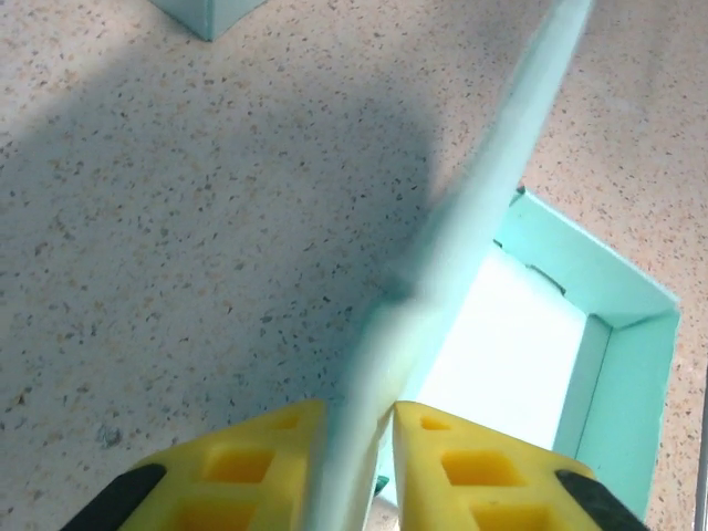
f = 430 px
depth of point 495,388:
8.3 inches
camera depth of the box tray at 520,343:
8.8 inches
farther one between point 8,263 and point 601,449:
Point 601,449
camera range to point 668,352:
8.0 inches
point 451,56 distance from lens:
11.1 inches
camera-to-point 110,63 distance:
7.9 inches
